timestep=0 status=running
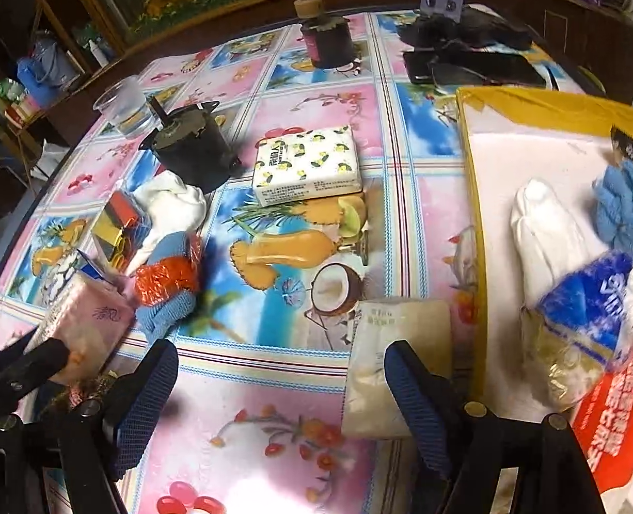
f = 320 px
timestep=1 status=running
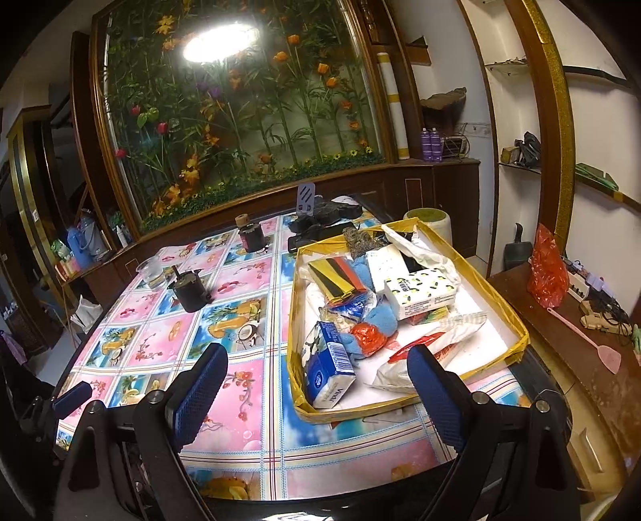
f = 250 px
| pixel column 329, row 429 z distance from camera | 20.3 cm |
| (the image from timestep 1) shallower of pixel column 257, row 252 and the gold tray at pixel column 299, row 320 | the gold tray at pixel column 299, row 320 |
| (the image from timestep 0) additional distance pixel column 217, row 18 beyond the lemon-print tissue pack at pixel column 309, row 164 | 75.8 cm |
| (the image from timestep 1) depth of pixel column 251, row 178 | 143.9 cm |
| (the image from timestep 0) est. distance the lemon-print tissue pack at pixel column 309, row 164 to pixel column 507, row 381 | 18.0 cm |
